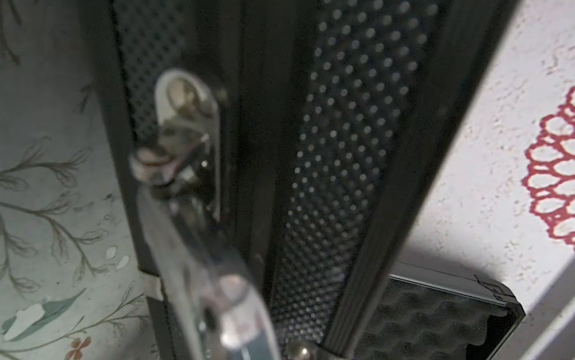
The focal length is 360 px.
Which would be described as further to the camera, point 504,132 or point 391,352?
point 391,352

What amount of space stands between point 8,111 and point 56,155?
20 millimetres

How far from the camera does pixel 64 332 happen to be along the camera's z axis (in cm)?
13.9

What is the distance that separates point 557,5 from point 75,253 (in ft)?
1.47

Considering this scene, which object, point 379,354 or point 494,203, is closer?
point 494,203

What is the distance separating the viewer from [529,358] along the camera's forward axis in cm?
47.2

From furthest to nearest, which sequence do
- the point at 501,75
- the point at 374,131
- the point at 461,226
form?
the point at 461,226 → the point at 501,75 → the point at 374,131

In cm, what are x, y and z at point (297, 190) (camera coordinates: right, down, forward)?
(0.1, 0.2, 7.1)

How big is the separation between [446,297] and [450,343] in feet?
0.24

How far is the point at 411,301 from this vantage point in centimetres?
45.0

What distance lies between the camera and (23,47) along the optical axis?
9.6 cm

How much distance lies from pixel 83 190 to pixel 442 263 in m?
0.47

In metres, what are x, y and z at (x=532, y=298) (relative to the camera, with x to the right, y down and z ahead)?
(0.286, 0.135, 0.455)

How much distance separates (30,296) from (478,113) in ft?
1.47

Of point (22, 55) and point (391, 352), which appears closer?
point (22, 55)

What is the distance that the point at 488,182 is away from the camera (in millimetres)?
445

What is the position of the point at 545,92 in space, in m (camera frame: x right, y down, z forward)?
(0.251, -0.077, 0.403)

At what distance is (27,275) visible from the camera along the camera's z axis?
0.12 meters

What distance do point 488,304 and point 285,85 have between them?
1.545ft

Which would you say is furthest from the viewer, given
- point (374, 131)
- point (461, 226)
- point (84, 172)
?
point (461, 226)

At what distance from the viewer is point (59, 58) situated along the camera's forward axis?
10.6 centimetres

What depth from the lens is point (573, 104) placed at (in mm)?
397

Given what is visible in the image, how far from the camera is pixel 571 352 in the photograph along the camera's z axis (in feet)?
1.47
